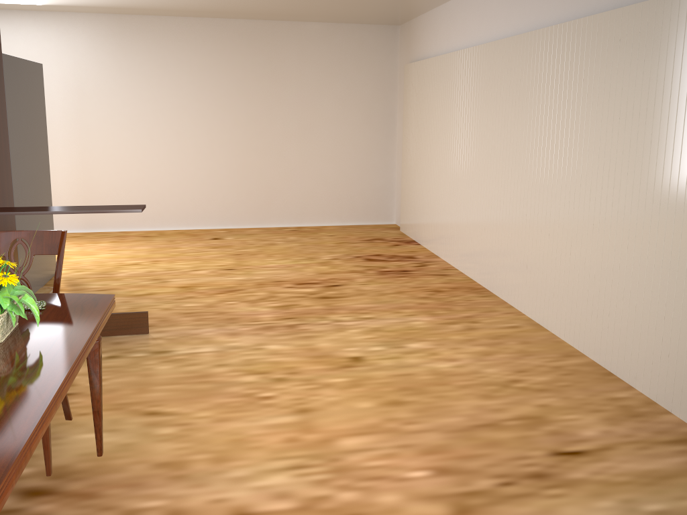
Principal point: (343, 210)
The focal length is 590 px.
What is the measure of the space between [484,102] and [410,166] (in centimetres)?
199

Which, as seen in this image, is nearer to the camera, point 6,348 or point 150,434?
point 6,348

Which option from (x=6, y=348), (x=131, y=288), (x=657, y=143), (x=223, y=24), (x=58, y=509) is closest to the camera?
(x=6, y=348)

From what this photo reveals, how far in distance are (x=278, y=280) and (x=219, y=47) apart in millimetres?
3238

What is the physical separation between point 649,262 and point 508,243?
150 centimetres

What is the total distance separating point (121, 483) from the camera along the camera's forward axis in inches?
88.0

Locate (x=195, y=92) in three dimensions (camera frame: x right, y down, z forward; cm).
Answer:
(-172, -136, 688)

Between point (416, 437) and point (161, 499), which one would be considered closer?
point (161, 499)

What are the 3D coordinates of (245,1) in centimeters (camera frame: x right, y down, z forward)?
(-95, -202, 574)

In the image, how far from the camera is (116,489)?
2.20 m

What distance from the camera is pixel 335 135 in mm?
7281

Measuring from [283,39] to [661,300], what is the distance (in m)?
5.28

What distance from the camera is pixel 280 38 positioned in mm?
6973

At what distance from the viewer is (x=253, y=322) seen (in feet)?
13.0

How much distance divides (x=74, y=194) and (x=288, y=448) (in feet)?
17.4

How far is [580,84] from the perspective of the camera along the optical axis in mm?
3471

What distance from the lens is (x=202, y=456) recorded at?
241cm

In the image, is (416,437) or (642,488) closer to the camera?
(642,488)

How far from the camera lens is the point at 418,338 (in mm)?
3703

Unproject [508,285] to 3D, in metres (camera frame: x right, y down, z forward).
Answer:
(1.23, 0.56, 4.41)

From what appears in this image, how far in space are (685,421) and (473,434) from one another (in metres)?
1.01

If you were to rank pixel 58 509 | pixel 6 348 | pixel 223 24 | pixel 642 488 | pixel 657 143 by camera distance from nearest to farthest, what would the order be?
pixel 6 348
pixel 58 509
pixel 642 488
pixel 657 143
pixel 223 24

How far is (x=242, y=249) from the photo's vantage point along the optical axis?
19.9 ft
